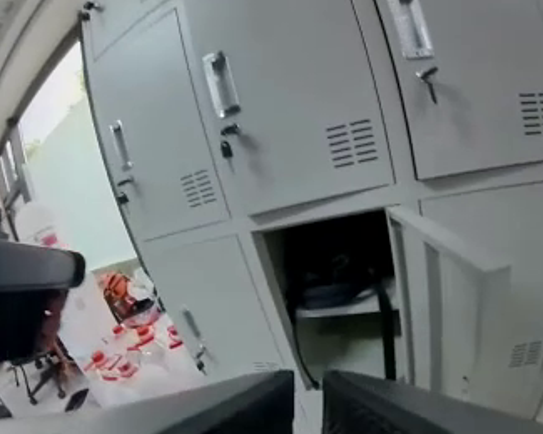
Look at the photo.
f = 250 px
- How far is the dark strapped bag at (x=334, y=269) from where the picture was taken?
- 50.1 centimeters
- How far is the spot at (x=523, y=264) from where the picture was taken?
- 29.1 centimeters
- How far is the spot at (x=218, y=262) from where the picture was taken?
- 51.3 centimeters
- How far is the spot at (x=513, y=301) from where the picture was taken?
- 30.7 centimeters
